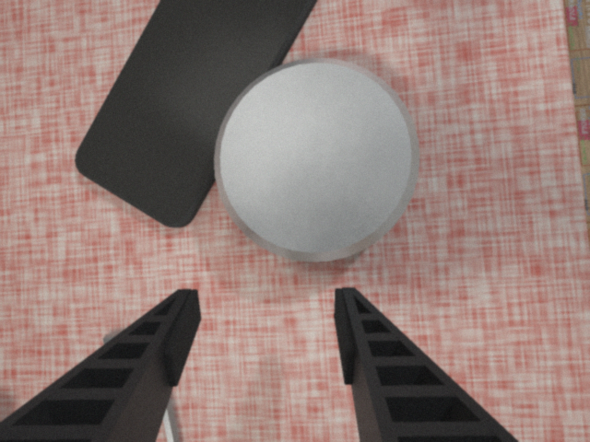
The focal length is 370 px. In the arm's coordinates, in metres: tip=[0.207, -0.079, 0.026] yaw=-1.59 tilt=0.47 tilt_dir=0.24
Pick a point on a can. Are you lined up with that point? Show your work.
Can: pixel (316, 159)
Spot straight below the gripper: (288, 284)
Error right in the picture: about 0.017 m
Error up in the picture: about 0.054 m
Picture right, in the arm's axes = (cos(yaw), sin(yaw)) = (cos(-1.59), sin(-1.59)) = (-0.019, -1.000)
Picture up, in the arm's axes = (-sin(yaw), cos(yaw)) = (1.000, -0.019)
Move = error right * picture right + error up * picture up = 0.017 * (-0.019, -1.000) + 0.054 * (1.000, -0.019) = (0.054, -0.018) m
Goal = tip + move = (0.207, -0.079) + (0.054, -0.018) = (0.261, -0.097) m
Distance to move = sqrt(0.054^2 + (-0.018)^2) = 0.057 m
Lined up (within 0.02 m)? 0.057 >= 0.02, so no
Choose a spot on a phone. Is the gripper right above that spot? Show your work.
Phone: pixel (182, 99)
Spot straight below the gripper: (288, 284)
Error right in the picture: about -0.052 m
Error up in the picture: about 0.092 m
Picture right, in the arm's axes = (cos(yaw), sin(yaw)) = (cos(-1.59), sin(-1.59)) = (-0.019, -1.000)
Picture up, in the arm's axes = (-sin(yaw), cos(yaw)) = (1.000, -0.019)
Move = error right * picture right + error up * picture up = -0.052 * (-0.019, -1.000) + 0.092 * (1.000, -0.019) = (0.093, 0.050) m
Goal = tip + move = (0.207, -0.079) + (0.093, 0.050) = (0.300, -0.029) m
Distance to move = sqrt(0.093^2 + 0.050^2) = 0.106 m
Lined up (within 0.02 m)? 0.106 >= 0.02, so no
